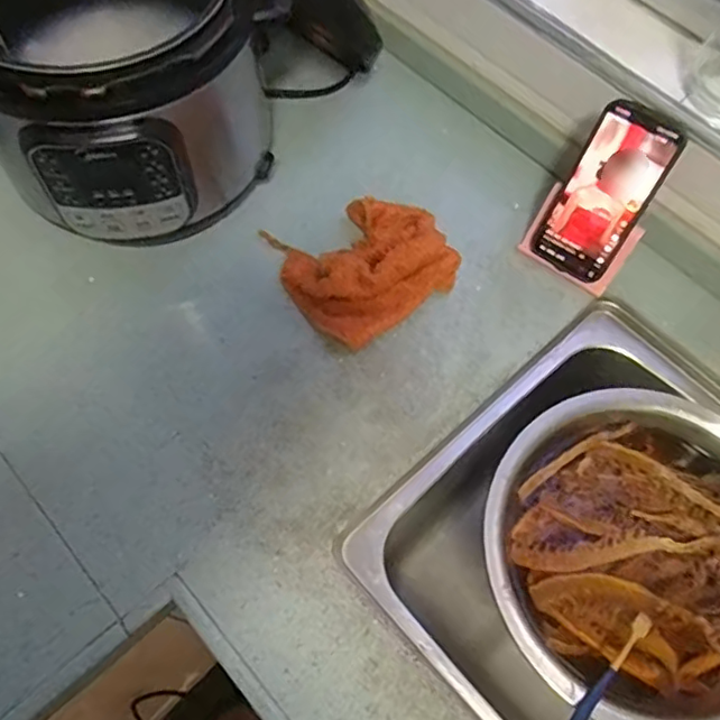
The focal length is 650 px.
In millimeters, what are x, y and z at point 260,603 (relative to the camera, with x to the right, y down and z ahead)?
(-80, 196, 522)

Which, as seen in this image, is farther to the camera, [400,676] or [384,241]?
[384,241]

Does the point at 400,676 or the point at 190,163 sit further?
the point at 190,163

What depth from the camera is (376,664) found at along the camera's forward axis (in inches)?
19.98

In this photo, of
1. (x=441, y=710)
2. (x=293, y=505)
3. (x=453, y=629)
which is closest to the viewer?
(x=441, y=710)

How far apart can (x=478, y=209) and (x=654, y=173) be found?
179 mm

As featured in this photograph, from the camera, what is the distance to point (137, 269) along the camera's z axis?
0.66m

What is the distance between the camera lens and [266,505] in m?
0.55

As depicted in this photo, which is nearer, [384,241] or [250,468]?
[250,468]

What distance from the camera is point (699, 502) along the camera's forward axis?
62.1 centimetres

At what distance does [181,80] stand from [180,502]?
345 mm

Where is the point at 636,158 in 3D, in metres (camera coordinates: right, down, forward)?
(0.254, -0.185, 0.597)

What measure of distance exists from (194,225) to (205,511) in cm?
27.4

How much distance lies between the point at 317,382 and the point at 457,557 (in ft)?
0.95

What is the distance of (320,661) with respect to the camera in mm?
507

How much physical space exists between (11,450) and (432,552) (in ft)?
1.48

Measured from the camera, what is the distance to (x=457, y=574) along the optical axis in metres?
0.74

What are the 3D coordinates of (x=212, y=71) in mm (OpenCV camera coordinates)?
(-117, -230, 517)

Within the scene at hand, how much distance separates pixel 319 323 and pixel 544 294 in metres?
0.23

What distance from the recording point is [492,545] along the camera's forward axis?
581mm

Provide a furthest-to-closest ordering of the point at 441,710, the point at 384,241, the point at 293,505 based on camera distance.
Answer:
the point at 384,241, the point at 293,505, the point at 441,710

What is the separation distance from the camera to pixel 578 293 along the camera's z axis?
0.66 meters

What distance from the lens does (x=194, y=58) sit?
50.5cm
